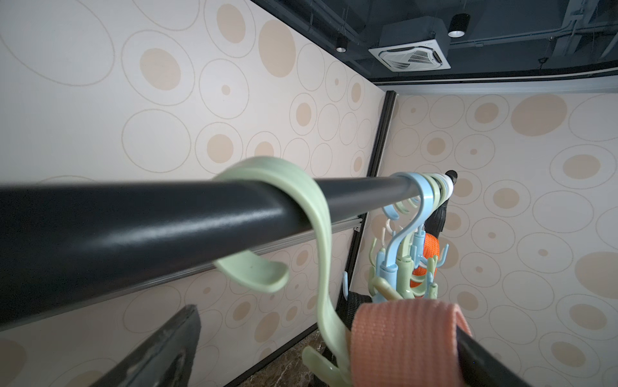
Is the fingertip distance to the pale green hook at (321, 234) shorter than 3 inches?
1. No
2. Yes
2. Yes
